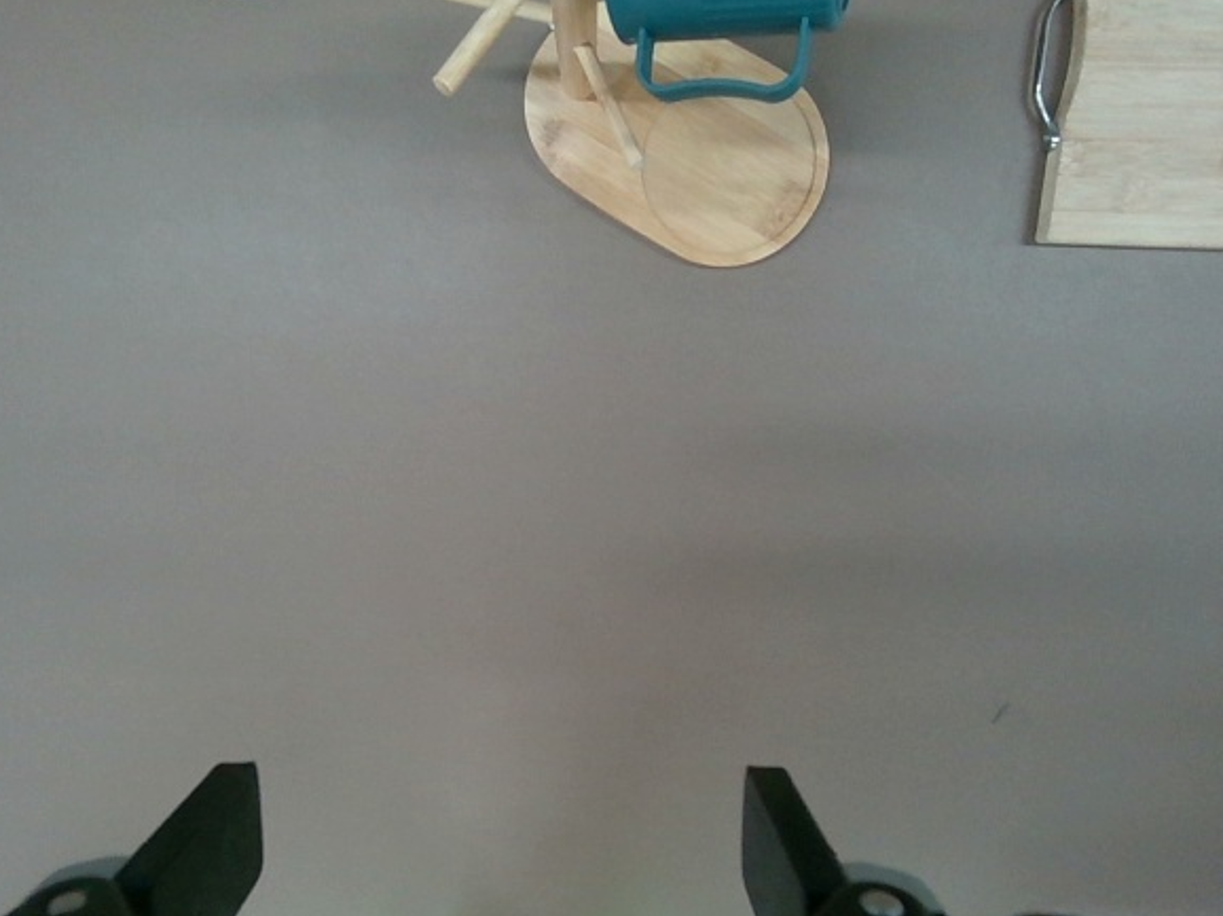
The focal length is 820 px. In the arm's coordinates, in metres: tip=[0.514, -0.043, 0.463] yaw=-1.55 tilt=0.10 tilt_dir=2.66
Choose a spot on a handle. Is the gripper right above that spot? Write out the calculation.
Handle: pixel (665, 89)
Spot straight below the gripper: (567, 481)
Offset right in the picture ~ 0.058 m
Offset up in the picture ~ 0.221 m
Picture right, in the arm's axes = (cos(yaw), sin(yaw)) = (cos(-1.55), sin(-1.55)) = (0.021, -1.000)
Picture up, in the arm's axes = (-sin(yaw), cos(yaw)) = (1.000, 0.021)
Move = offset right * picture right + offset up * picture up = 0.058 * (0.021, -1.000) + 0.221 * (1.000, 0.021) = (0.222, -0.053) m
Target = tip + move = (0.514, -0.043) + (0.222, -0.053) = (0.736, -0.096) m
Length of the move = sqrt(0.222**2 + (-0.053)**2) = 0.228 m
Lined up (within 0.02 m)? 0.228 >= 0.02, so no
